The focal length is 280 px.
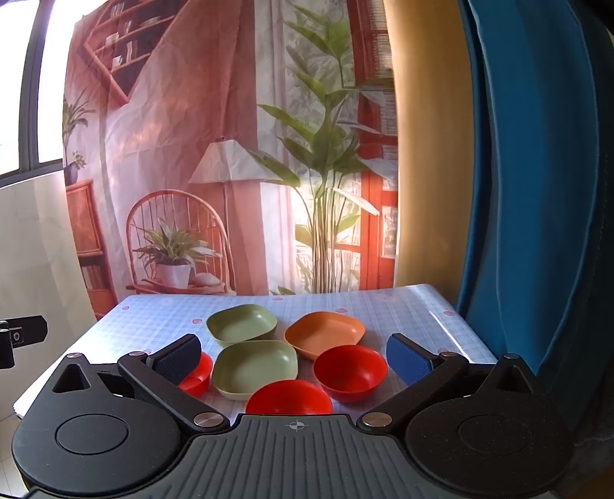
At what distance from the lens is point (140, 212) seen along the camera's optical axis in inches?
34.51

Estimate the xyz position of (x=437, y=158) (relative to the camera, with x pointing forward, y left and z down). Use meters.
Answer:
(0.746, -0.432, -0.331)

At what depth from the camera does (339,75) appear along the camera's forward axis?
0.65 metres

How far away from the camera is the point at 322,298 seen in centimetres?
77.0

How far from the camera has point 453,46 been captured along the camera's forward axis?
1.889 feet

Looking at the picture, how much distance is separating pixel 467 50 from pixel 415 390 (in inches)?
38.63

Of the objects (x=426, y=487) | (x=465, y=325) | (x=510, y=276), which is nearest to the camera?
(x=426, y=487)

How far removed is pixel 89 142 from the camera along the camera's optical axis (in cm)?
80.7

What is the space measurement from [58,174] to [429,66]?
1.51 meters

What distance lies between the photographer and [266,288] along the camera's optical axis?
92.3cm

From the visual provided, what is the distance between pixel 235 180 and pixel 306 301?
0.40m

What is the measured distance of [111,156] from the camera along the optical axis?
32.20 inches

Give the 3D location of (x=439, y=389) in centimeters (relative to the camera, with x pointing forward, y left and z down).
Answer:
(6.6, -3.9, 3.2)

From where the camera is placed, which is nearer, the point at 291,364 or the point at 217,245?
the point at 291,364

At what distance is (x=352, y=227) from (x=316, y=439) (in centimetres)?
78.5

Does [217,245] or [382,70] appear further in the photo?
[217,245]

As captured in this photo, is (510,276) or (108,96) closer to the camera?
(510,276)

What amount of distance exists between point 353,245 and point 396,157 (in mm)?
283

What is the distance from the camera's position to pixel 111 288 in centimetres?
102.0

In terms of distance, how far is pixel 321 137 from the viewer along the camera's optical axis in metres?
0.73

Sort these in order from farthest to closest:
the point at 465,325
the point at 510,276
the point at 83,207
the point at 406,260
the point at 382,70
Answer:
the point at 83,207 > the point at 406,260 > the point at 382,70 > the point at 465,325 > the point at 510,276

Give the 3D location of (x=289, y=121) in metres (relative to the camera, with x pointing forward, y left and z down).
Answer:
(0.721, 0.011, -0.403)

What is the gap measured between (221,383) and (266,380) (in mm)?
78
